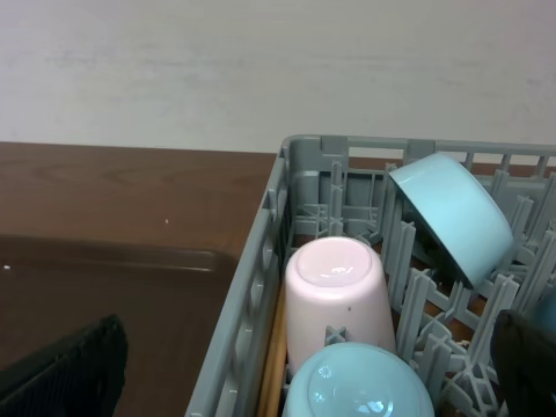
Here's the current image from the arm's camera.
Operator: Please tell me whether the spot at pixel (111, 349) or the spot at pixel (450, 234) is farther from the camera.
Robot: spot at pixel (450, 234)
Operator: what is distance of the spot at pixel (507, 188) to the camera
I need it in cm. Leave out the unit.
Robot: 39.0
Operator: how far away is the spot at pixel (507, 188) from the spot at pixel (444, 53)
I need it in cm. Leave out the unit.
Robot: 22.5
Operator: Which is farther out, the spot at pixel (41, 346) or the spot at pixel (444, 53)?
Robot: spot at pixel (444, 53)
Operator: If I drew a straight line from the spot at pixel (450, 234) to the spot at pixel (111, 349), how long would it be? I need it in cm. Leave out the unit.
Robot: 23.3
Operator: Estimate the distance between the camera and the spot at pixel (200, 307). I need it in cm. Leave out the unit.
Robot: 32.8
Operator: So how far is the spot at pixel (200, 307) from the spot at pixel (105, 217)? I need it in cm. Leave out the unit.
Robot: 21.1
